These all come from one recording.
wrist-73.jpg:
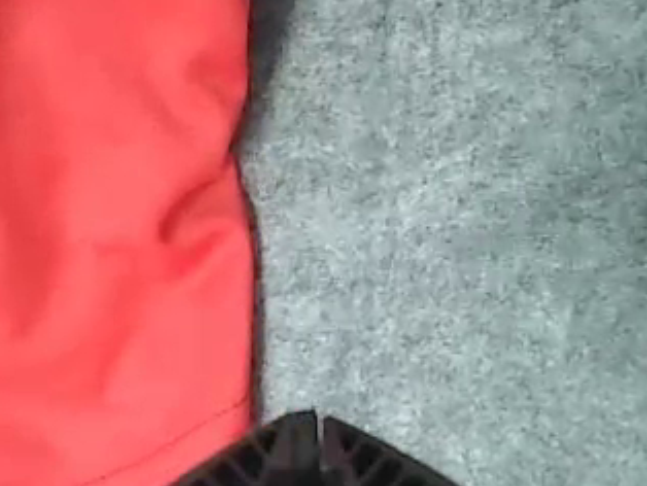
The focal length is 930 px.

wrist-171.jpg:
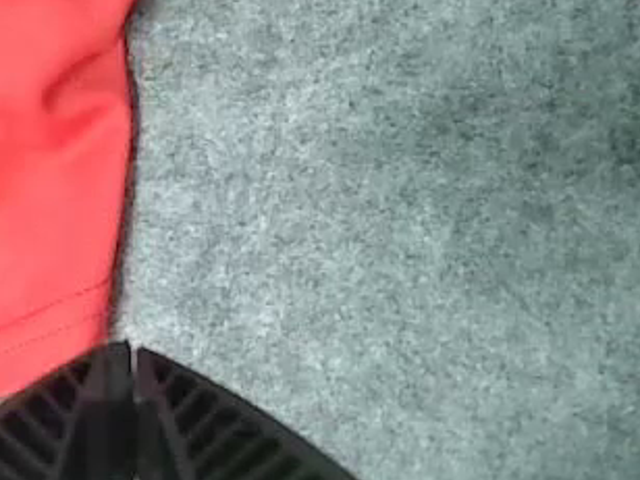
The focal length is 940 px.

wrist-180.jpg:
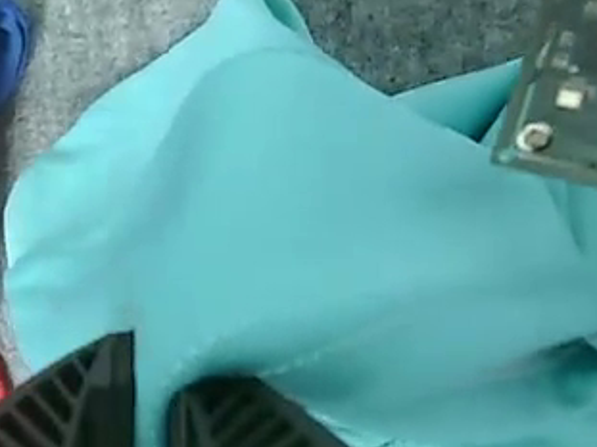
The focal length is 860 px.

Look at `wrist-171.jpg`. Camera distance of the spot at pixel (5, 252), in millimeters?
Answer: 224
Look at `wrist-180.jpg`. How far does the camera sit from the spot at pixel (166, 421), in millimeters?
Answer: 126
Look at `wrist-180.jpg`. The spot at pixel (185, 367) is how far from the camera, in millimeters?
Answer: 123
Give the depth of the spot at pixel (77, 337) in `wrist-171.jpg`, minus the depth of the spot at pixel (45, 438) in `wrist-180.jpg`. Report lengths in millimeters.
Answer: 122
